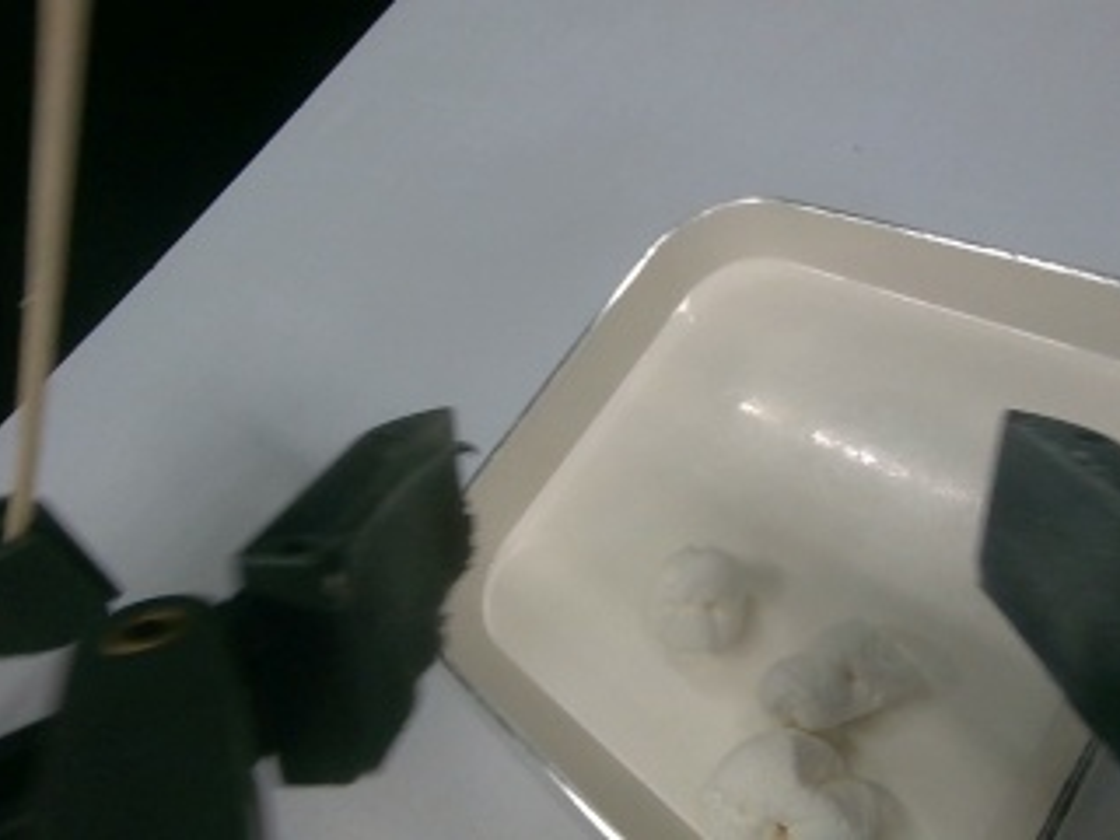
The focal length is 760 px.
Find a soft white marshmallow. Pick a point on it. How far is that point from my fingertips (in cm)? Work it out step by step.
Where the fingertips would meet: pixel (706, 463), depth: about 11.2 cm
Soft white marshmallow: pixel (852, 673), depth: about 15.6 cm
Forward = object depth - fingertip depth = 15.6 - 11.2 = 4.4 cm
Right of the fingertips: about 3.4 cm
Down from the fingertips: about 4.6 cm
Distance = sqrt(forward^2 + right^2 + down^2) = sqrt(4.4^2 + 3.4^2 + 4.6^2) = 7.2 cm
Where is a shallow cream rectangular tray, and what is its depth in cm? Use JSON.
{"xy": [757, 421], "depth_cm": 20.0}
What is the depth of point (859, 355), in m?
0.197
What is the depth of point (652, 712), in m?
0.172
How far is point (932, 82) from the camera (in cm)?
23.7
